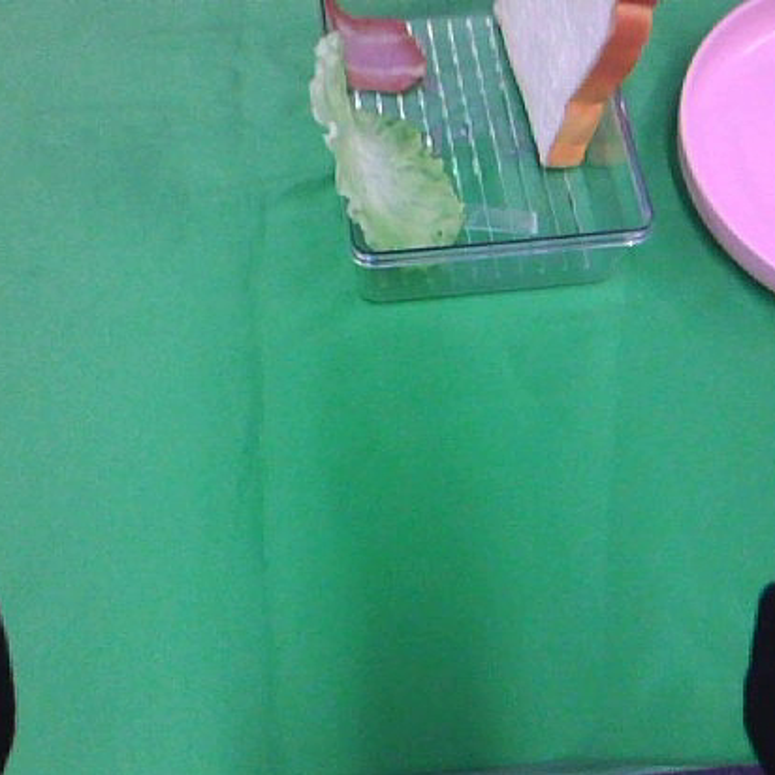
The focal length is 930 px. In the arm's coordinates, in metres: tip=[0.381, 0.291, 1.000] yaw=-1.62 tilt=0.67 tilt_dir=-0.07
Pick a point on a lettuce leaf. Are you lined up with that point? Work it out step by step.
Lettuce leaf: at (405, 205)
Where the gripper would land if it went straight down: (350, 688)
Error right in the picture ≈ 0.021 m
Error up in the picture ≈ 0.220 m
Picture right, in the arm's axes = (cos(yaw), sin(yaw)) = (cos(-1.62), sin(-1.62)) = (-0.049, -0.999)
Picture up, in the arm's axes = (-sin(yaw), cos(yaw)) = (0.999, -0.049)
Move = error right · picture right + error up · picture up = 0.021 · (-0.049, -0.999) + 0.220 · (0.999, -0.049) = (0.219, -0.032) m
New position = tip + move = (0.381, 0.291) + (0.219, -0.032) = (0.600, 0.259) m
Distance to move = √(0.219² + (-0.032)²) = 0.221 m
Lined up (within 0.02 m)? 0.221 ≥ 0.02, so no
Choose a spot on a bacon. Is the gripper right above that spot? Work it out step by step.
Bacon: at (384, 57)
Where the gripper would land if it went straight down: (350, 688)
Error right in the picture ≈ 0.011 m
Error up in the picture ≈ 0.317 m
Picture right, in the arm's axes = (cos(yaw), sin(yaw)) = (cos(-1.62), sin(-1.62)) = (-0.049, -0.999)
Picture up, in the arm's axes = (-sin(yaw), cos(yaw)) = (0.999, -0.049)
Move = error right · picture right + error up · picture up = 0.011 · (-0.049, -0.999) + 0.317 · (0.999, -0.049) = (0.316, -0.027) m
New position = tip + move = (0.381, 0.291) + (0.316, -0.027) = (0.697, 0.264) m
Distance to move = √(0.316² + (-0.027)²) = 0.317 m
Lined up (within 0.02 m)? 0.317 ≥ 0.02, so no
